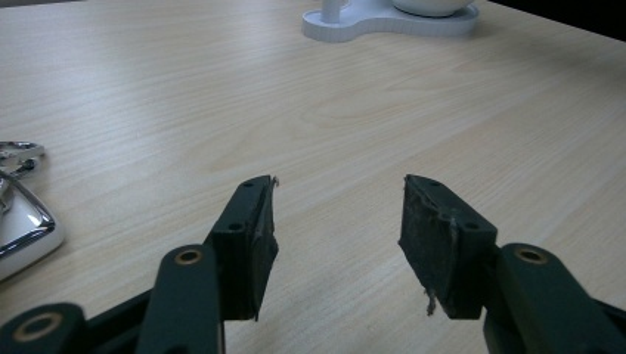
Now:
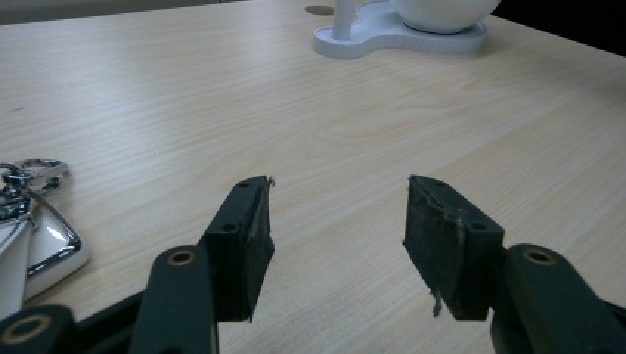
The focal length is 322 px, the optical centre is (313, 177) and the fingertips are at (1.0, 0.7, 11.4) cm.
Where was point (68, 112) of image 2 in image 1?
[46, 96]
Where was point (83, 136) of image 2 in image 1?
[61, 119]
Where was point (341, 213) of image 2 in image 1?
[329, 192]
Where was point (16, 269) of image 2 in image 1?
out of view
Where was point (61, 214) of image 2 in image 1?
[35, 196]
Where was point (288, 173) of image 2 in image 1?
[275, 153]
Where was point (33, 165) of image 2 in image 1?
[6, 148]
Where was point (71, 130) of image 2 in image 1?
[48, 113]
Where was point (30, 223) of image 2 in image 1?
[0, 204]
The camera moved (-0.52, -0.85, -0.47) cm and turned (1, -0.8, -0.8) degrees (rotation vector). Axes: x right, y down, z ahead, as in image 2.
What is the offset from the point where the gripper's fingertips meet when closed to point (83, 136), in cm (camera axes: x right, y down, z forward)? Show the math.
In image 1: (61, 119)
Lens distortion: small
Corrected for the turn = (61, 119) rotated by (-1, 0.8, 0.8) degrees = (70, 122)
Shift in y = 122 − 136 = -14 px
Pixels from centre = 122 − 177 = -55 px
Depth = (focal length × move down − pixels from centre × move ahead) / shift = (322 × (-0.85) − (-55) × (-0.47)) / (-14) = (-273.7 − 25.85) / (-14) = -299.55 / (-14) = 21.4 cm
Right of the camera ≈ -15.5 cm
Down from the camera ≈ -2.8 cm
Offset = (right, down, depth) − fingertips = (-15.5, -2.8, 21.4) − (1.0, 0.7, 11.4) = (-16.5, -3.5, 10.0) cm
Would the fingertips close on that exact spot? no
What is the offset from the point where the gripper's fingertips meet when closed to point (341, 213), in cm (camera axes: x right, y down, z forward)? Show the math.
In image 1: (329, 192)
Lens distortion: small
Corrected for the turn = (329, 192) rotated by (-1, 0.8, 0.8) degrees = (333, 198)
Shift in y = 198 − 213 = -15 px
Pixels from centre = 198 − 177 = 21 px
Depth = (focal length × move down − pixels from centre × move ahead) / shift = (322 × (-0.85) − 21 × (-0.47)) / (-15) = (-273.7 − (-9.87)) / (-15) = -263.83 / (-15) = 17.6 cm
Right of the camera = (x − centre x) × depth / focal length = (341 − 313) × 17.6 / 322 = 1.5 cm
Down from the camera = (y − centre y) × depth / focal length = (213 − 177) × 17.6 / 322 = 2.0 cm
Offset = (right, down, depth) − fingertips = (1.5, 2.0, 17.6) − (1.0, 0.7, 11.4) = (0.5, 1.3, 6.2) cm
Would the fingertips close on that exact spot? no
